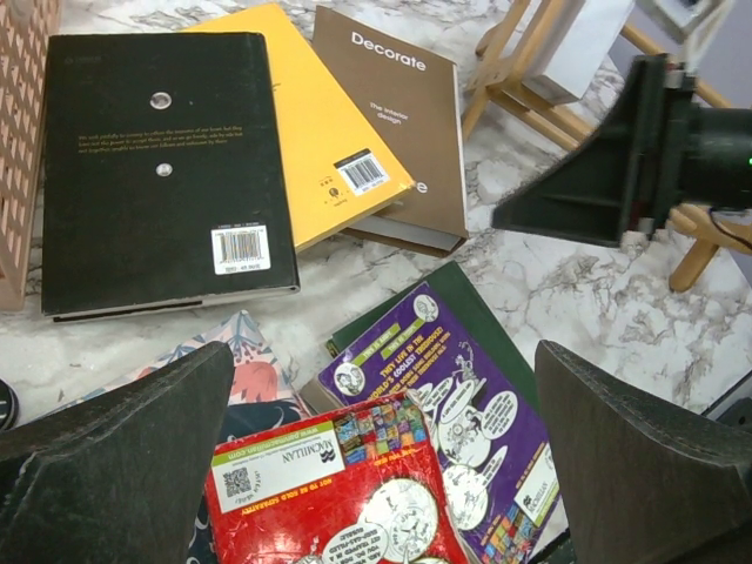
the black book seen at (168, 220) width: 15.1 cm
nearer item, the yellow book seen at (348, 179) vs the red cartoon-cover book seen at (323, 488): The red cartoon-cover book
